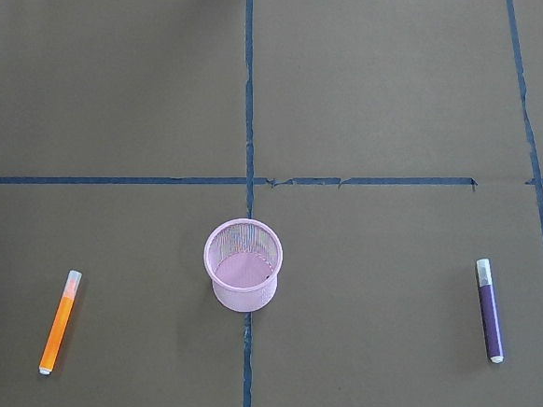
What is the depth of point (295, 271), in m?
0.853
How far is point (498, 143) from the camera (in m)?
0.926
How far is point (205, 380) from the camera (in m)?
0.800
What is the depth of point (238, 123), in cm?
93.0
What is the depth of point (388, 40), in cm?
98.4
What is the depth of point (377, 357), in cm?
81.4
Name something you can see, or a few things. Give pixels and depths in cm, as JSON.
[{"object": "purple highlighter pen", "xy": [491, 320], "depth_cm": 82.4}]
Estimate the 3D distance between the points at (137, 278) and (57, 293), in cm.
10.4
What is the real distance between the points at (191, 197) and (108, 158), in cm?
13.1
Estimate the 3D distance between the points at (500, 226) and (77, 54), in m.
0.657
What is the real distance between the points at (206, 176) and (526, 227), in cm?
43.8
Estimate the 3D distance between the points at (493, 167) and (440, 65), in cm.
18.1
